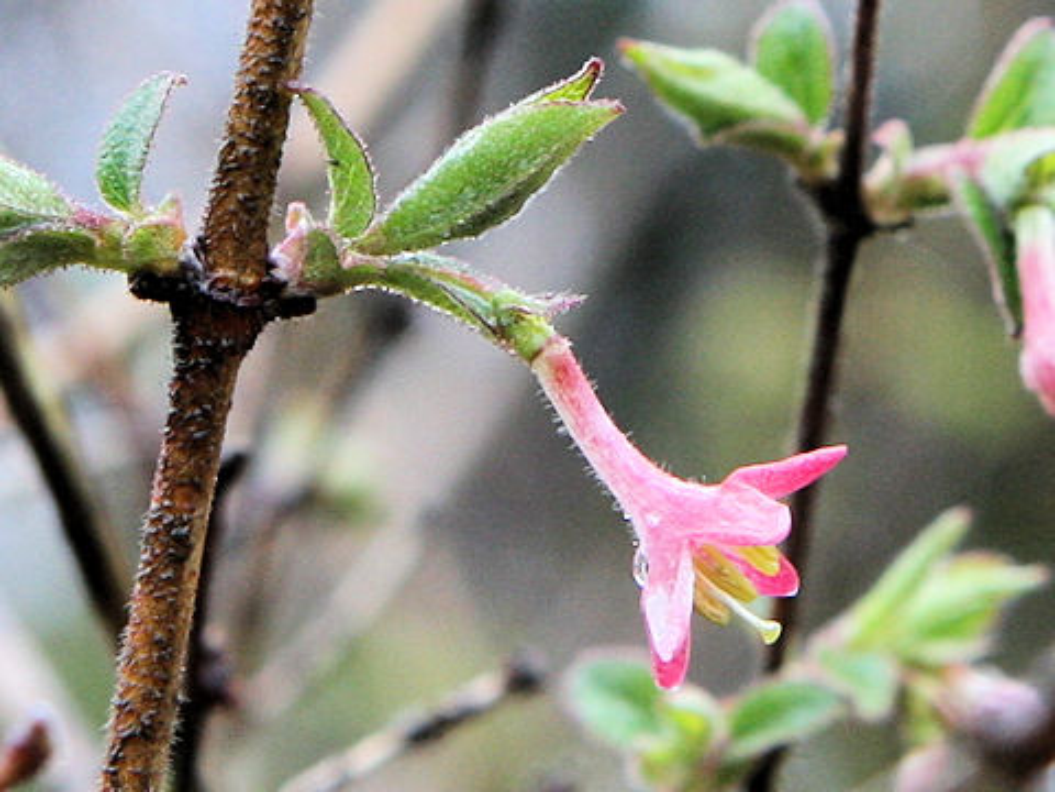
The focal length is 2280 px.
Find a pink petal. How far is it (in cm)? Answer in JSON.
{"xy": [669, 614], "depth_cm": 10.6}
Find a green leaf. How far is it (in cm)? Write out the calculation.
Pixel: (486, 174)
Edge pixels: (363, 251), (614, 102)
Apparent size = sqrt((614 - 363)^2 + (251 - 102)^2) = 292 px
Real size: about 1.4 cm
Distance from the camera = focal length * real size / apparent size = 2280 * 1.4 / 292 = 10.9 cm
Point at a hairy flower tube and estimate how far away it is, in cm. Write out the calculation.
Pixel: (686, 520)
Edge pixels: (541, 348), (779, 634)
Apparent size = sqrt((779 - 541)^2 + (634 - 348)^2) = 372 px
Real size: about 1.8 cm
Distance from the camera = focal length * real size / apparent size = 2280 * 1.8 / 372 = 11.0 cm
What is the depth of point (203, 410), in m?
0.104
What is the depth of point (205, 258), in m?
0.109
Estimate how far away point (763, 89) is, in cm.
15.6
